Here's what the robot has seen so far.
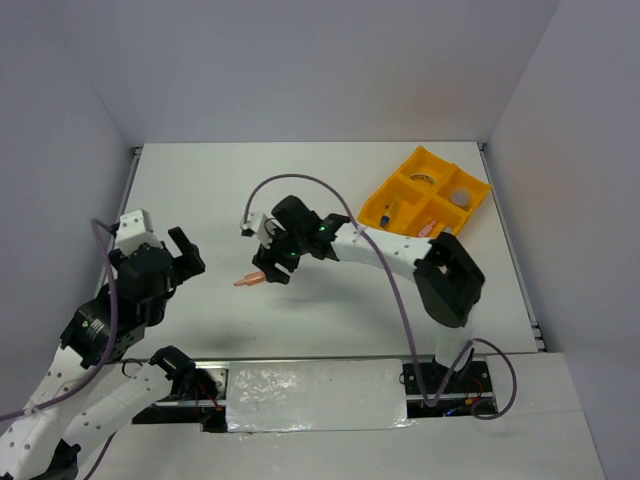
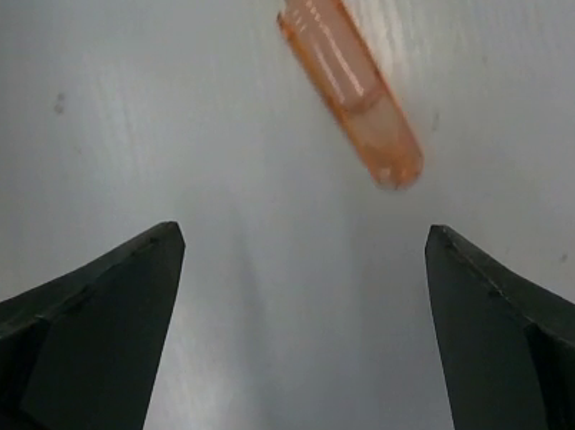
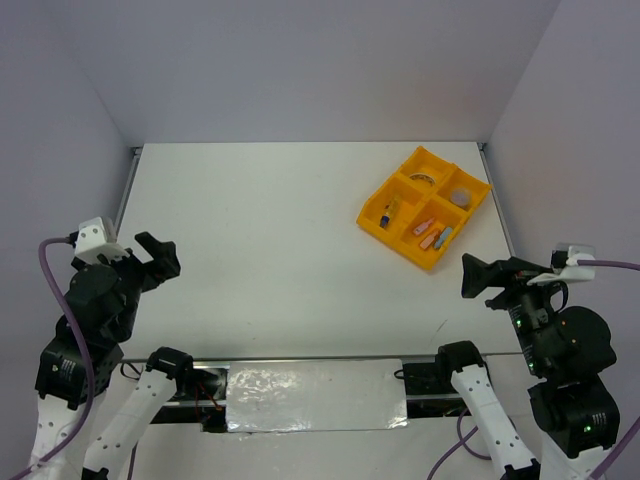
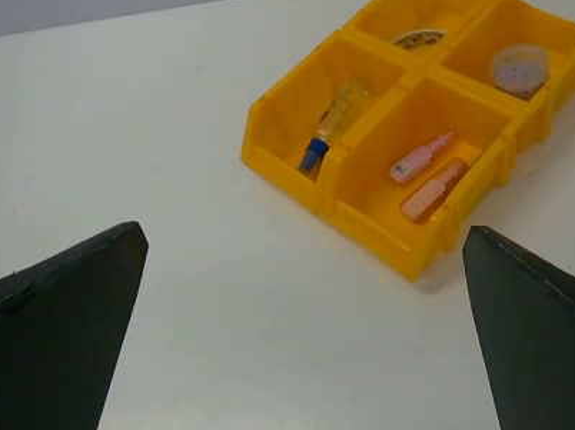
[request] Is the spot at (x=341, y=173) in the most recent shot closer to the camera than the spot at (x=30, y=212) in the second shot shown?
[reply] no
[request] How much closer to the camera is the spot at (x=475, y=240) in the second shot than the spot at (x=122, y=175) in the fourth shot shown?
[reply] 46.1 centimetres
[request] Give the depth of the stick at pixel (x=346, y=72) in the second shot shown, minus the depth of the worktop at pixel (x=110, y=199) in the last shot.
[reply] -46.2 centimetres
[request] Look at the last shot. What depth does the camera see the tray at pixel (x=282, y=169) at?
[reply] 57.6 centimetres
